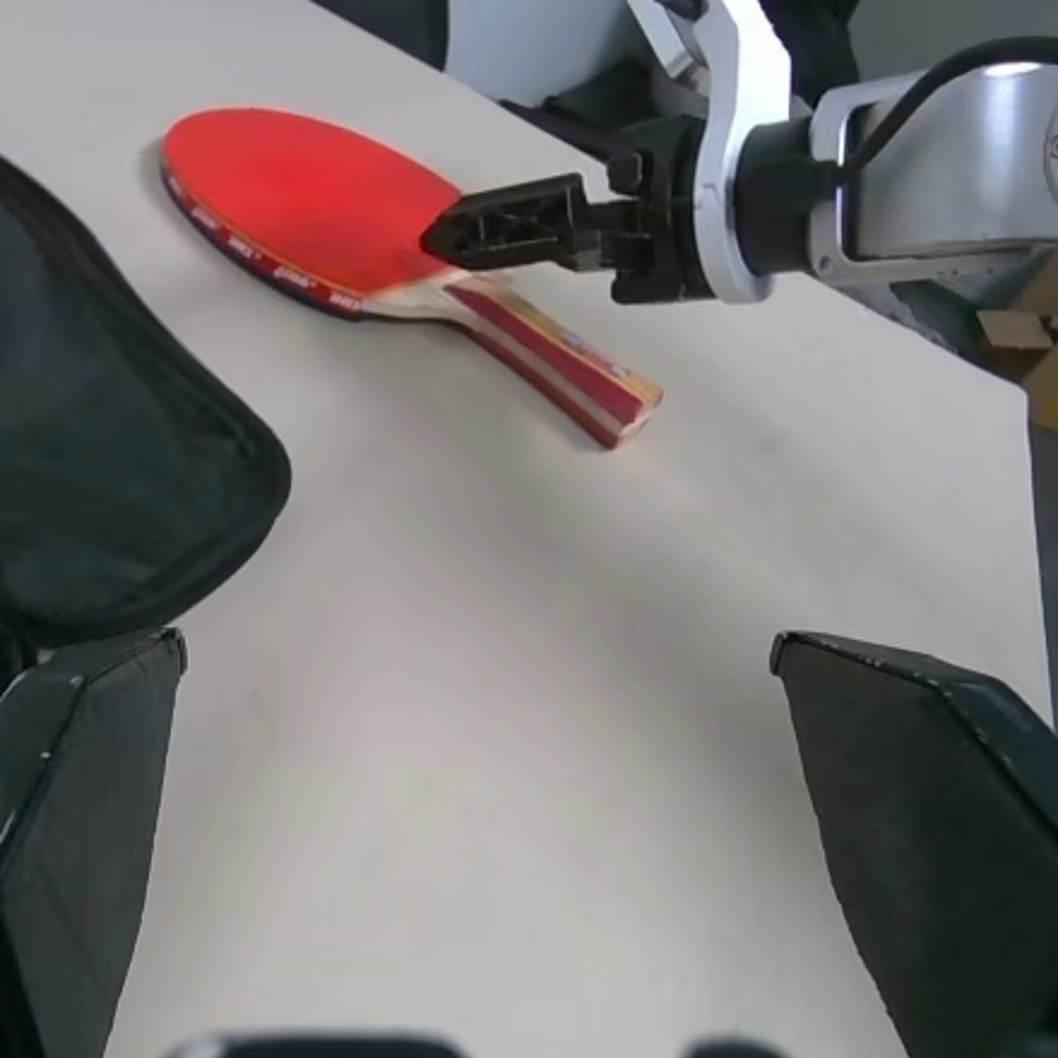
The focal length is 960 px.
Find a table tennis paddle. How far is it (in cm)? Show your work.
Location: (316, 205)
Endpoints: (166, 134), (585, 344)
Size in pixels = sqrt((585 - 166)^2 + (344 - 134)^2) = 469 px
Physical size: about 19.8 cm
Distance = focal length * physical size / size in pixels = 960 * 19.8 / 469 = 40.5 cm
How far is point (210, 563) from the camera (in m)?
0.25
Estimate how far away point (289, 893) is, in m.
0.21
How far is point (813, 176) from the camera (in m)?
0.28
